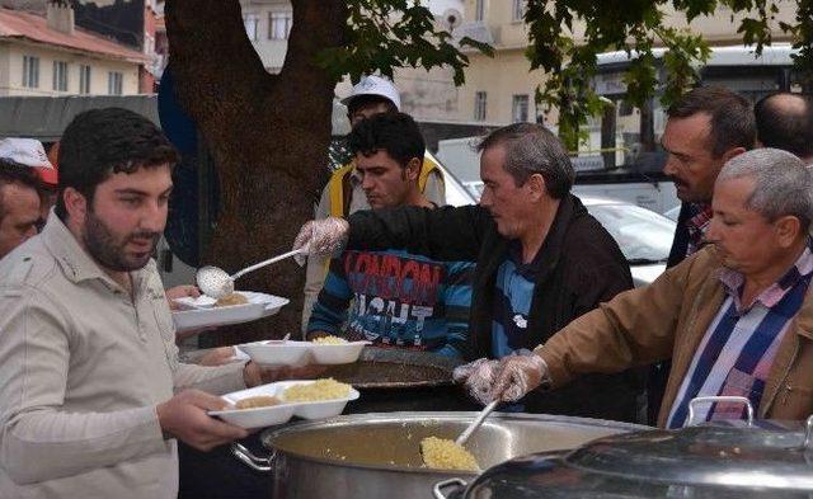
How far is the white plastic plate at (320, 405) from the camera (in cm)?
350.3
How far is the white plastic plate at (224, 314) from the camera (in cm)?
502.0
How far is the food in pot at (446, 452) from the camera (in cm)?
350.2
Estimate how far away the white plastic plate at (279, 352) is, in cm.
405.5
